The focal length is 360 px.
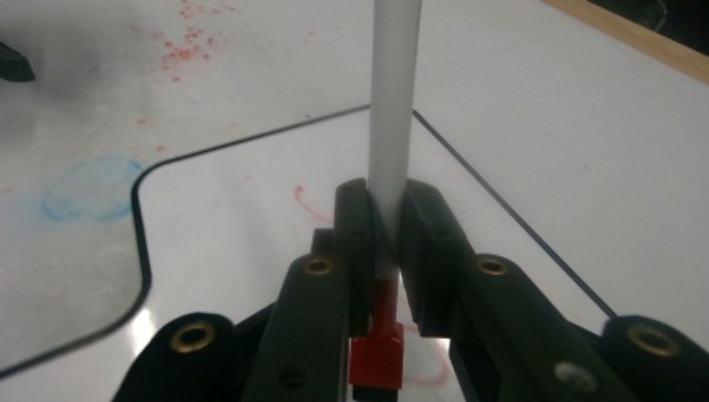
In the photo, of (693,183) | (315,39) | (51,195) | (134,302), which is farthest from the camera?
(315,39)

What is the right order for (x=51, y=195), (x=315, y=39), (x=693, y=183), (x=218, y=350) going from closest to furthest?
(x=218, y=350), (x=51, y=195), (x=693, y=183), (x=315, y=39)

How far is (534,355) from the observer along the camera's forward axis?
0.050m

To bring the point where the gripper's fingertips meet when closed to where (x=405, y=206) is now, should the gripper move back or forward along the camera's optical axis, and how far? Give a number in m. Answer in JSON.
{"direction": "back", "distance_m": 0.018}

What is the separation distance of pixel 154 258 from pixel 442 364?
0.397ft

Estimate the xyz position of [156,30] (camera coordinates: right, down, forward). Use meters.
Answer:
(-0.154, -0.132, 0.281)

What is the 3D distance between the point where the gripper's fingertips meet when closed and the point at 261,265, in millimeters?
64

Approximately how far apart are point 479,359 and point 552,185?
0.155 metres

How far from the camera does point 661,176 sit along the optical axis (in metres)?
0.198

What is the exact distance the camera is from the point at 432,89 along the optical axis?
245 mm

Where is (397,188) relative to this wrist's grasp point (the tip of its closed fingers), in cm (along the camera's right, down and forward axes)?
(0.2, -1.0, -1.8)

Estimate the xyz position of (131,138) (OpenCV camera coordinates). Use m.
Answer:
(-0.125, -0.035, 0.203)

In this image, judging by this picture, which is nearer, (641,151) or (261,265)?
(261,265)

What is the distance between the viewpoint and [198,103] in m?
0.225

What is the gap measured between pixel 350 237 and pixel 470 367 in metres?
0.034

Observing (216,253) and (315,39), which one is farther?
(315,39)

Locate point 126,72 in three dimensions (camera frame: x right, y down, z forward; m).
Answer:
(-0.154, -0.086, 0.244)

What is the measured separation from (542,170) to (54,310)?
0.769 feet

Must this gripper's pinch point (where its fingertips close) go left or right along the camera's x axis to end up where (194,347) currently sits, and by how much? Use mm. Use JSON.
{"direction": "left", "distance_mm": 34}

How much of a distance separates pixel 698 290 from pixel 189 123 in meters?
0.264

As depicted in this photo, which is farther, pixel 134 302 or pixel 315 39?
pixel 315 39

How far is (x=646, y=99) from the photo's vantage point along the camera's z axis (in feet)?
0.809

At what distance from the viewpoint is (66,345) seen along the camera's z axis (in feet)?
0.427

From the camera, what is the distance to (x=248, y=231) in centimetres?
16.1

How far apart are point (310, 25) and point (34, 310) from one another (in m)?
0.258

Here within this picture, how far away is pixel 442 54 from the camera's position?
276mm

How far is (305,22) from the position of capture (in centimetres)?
30.0
